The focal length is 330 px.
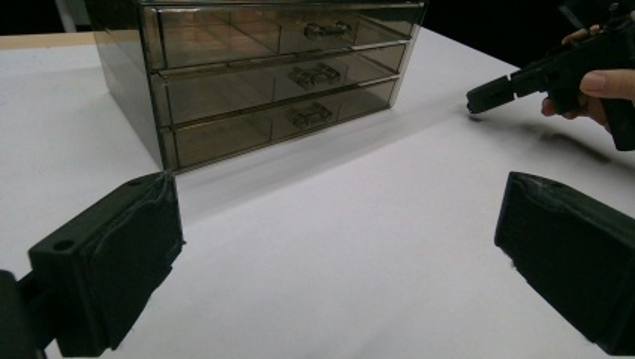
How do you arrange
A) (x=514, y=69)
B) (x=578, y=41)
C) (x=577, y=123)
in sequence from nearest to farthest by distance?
(x=578, y=41) → (x=577, y=123) → (x=514, y=69)

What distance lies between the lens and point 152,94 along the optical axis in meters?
0.173

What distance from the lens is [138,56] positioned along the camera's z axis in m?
0.168

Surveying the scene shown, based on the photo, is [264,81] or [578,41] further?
[578,41]

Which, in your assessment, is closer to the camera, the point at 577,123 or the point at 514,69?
the point at 577,123

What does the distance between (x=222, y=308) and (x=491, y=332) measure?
13.7 cm

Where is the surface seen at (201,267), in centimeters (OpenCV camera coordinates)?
(-6.0, 4.5, 16.8)

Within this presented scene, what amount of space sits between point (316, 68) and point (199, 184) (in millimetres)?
118

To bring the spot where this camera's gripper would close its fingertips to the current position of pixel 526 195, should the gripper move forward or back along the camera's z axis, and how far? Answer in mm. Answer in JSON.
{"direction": "back", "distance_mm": 30}

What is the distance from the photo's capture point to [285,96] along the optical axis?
23.6 cm

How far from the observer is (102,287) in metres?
0.059

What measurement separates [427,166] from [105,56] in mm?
263

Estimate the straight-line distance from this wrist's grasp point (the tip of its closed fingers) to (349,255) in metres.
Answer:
0.085

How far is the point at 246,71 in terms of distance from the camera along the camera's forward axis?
203 mm

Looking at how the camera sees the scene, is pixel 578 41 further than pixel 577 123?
No

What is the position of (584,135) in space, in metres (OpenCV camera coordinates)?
(0.311, -0.052, 0.375)

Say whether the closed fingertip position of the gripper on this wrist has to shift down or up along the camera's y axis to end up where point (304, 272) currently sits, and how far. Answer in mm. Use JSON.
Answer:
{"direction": "down", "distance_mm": 43}

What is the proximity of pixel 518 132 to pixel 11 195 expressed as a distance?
0.432m

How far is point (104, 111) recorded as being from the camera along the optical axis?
0.255 meters

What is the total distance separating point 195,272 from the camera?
0.540 ft

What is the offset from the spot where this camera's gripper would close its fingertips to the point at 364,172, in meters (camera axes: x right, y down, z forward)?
(0.027, -0.013, 0.138)

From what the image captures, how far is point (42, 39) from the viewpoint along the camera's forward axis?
33.7 centimetres

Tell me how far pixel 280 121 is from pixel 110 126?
12.8 centimetres

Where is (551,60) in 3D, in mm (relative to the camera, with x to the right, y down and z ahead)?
(201, -103, 277)

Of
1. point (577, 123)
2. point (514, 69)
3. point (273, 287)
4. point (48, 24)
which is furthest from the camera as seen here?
point (48, 24)

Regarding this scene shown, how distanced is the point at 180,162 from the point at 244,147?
0.047 meters

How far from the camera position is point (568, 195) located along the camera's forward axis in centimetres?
7.7
